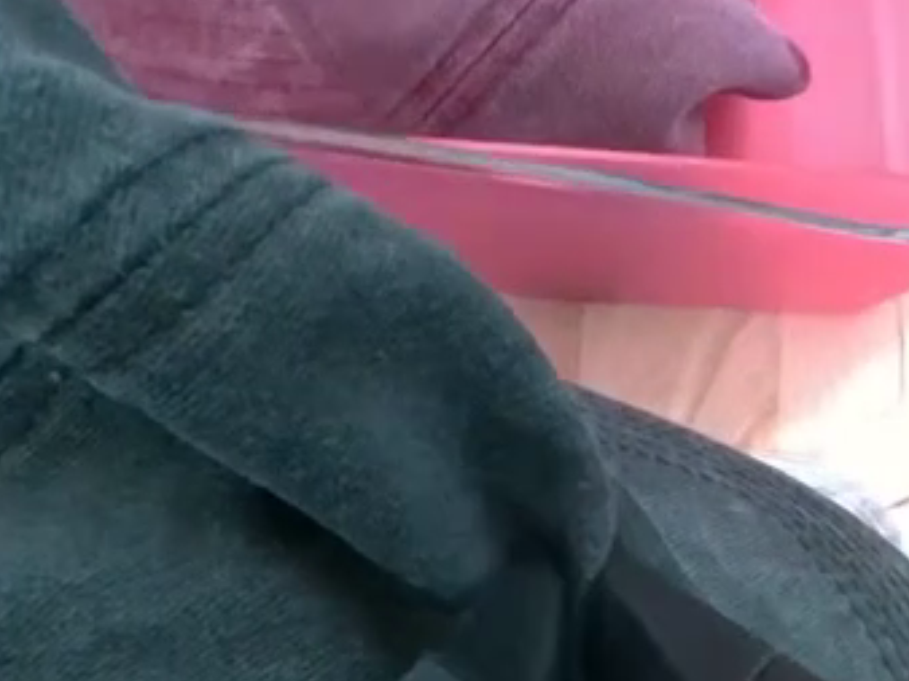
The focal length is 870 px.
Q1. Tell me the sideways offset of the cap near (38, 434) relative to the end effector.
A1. 63 millimetres left, approximately.

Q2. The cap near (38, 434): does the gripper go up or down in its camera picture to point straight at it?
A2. Up, in the image.

